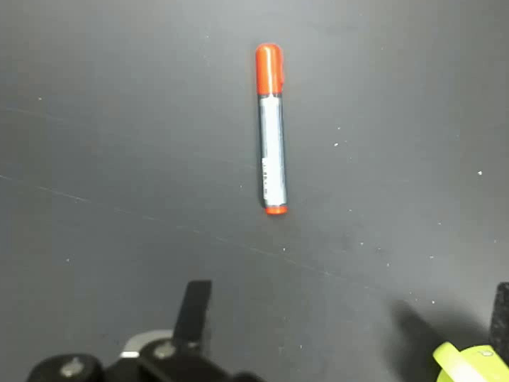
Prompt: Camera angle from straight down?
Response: 7 degrees

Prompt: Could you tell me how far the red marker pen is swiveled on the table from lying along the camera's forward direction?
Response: 6 degrees

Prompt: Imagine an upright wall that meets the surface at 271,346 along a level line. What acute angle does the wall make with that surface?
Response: 90 degrees

